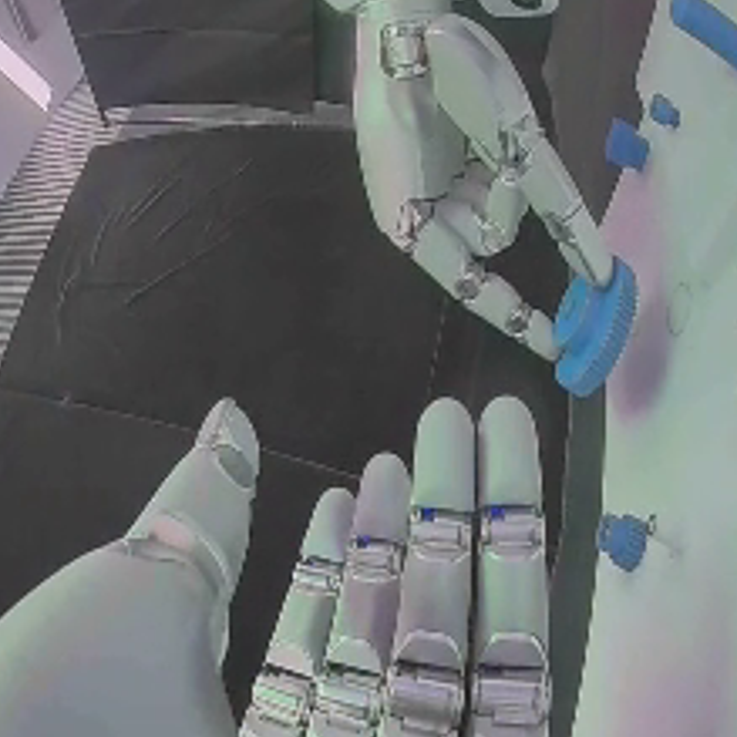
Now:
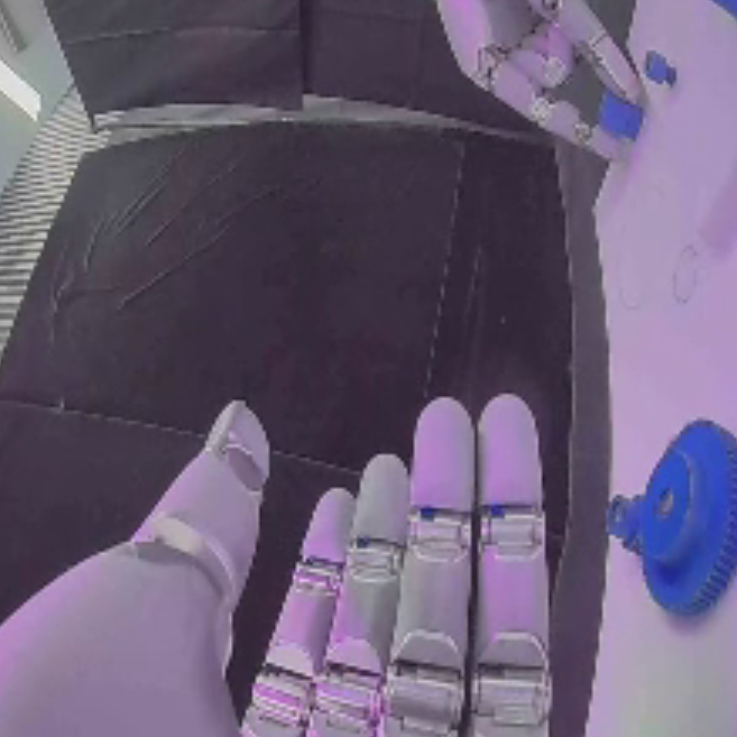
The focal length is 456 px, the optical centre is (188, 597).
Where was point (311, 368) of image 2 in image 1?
[314, 371]
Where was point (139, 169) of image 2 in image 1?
[148, 166]
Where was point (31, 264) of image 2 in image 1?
[38, 255]
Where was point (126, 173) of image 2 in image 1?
[135, 169]
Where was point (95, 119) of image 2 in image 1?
[106, 113]
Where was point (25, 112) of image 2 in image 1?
[34, 102]
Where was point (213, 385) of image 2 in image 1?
[217, 384]
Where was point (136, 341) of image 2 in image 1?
[141, 337]
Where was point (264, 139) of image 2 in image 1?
[273, 142]
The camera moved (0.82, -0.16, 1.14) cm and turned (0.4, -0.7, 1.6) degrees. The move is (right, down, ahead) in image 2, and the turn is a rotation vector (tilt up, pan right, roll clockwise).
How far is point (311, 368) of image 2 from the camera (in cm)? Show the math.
Same point in image 1: (314, 371)
Lens distortion: too large to triangulate
Depth by eye ≈ 73.5 cm
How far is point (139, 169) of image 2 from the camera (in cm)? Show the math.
Same point in image 1: (148, 166)
Lens distortion: too large to triangulate
Depth by eye ≈ 101.2 cm
